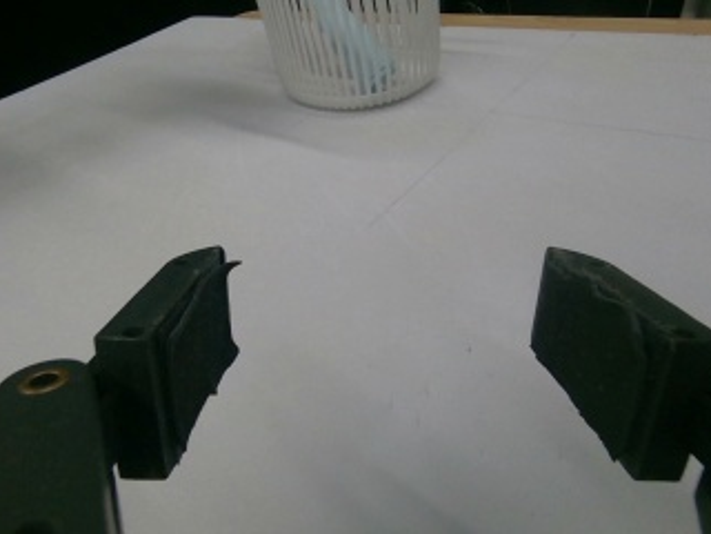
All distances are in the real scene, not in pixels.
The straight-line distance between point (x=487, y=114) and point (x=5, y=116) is 452 millimetres.
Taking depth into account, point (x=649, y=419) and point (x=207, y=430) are 134 millimetres apart.
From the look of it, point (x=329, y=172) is 280 millimetres from the camera.
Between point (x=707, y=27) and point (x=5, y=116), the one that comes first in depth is point (x=707, y=27).
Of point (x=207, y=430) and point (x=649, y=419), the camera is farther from point (x=207, y=430).
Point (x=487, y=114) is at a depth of 303 millimetres.
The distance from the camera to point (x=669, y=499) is 128 millimetres.
